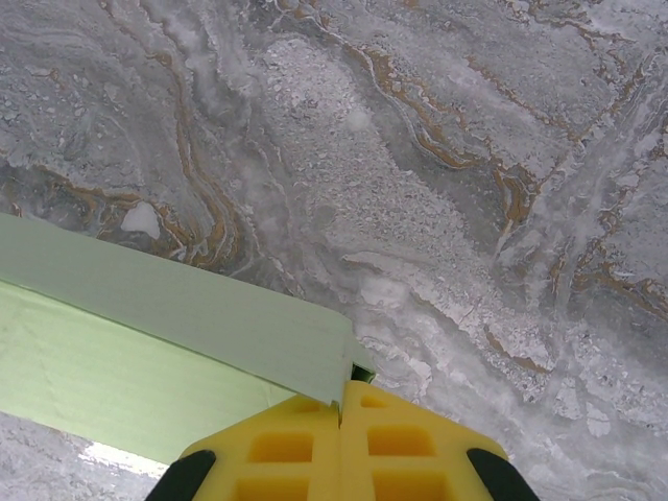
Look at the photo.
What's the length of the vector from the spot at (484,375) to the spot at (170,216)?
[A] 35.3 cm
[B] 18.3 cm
[B] 18.3 cm

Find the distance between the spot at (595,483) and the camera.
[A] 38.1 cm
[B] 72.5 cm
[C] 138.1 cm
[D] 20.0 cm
[D] 20.0 cm

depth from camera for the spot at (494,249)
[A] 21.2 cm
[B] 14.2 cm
[A] 21.2 cm

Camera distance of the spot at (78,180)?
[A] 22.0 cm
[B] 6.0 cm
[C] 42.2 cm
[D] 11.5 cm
[A] 22.0 cm

